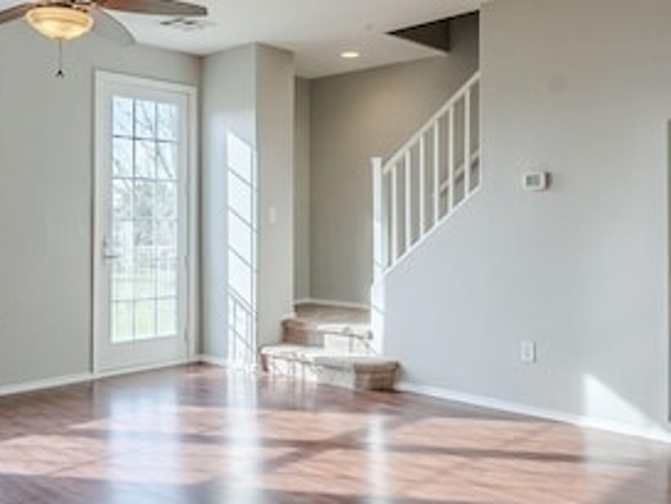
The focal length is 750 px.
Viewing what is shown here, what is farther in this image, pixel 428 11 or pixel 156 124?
pixel 156 124

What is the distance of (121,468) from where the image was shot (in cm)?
400

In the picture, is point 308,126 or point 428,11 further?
point 308,126

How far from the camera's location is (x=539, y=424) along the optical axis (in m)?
4.99

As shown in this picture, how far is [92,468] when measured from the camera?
399 centimetres

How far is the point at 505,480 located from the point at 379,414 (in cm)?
139

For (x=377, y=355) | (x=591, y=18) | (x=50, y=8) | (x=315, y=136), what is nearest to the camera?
(x=50, y=8)

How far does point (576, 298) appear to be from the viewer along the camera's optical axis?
16.3 feet

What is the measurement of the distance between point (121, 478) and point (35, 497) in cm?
43

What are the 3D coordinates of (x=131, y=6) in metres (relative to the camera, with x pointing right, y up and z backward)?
(-1.04, 1.25, -3.75)

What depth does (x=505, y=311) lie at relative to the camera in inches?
210

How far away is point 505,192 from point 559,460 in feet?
6.27

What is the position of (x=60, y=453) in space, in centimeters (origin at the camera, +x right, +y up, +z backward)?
(-156, -114, -425)

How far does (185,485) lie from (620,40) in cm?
367

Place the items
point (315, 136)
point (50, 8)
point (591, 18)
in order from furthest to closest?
point (315, 136) → point (591, 18) → point (50, 8)

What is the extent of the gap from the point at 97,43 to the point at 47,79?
0.54 meters

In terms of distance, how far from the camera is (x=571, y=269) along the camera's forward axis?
499cm

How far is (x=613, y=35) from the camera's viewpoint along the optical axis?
4.75m

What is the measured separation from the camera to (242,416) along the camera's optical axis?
506cm

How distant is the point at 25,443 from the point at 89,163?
2.55 meters

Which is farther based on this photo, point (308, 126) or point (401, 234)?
point (308, 126)

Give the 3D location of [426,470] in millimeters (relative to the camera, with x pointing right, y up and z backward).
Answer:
(476, -1158, -4047)

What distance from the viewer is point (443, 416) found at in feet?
16.9
